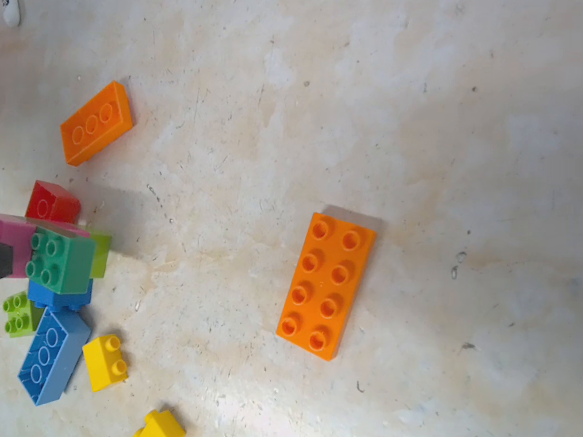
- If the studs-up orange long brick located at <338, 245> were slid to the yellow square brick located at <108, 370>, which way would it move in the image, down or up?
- Down.
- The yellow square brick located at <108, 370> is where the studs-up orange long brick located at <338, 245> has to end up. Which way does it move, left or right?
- Left.
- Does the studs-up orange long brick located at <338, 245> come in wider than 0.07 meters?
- No.
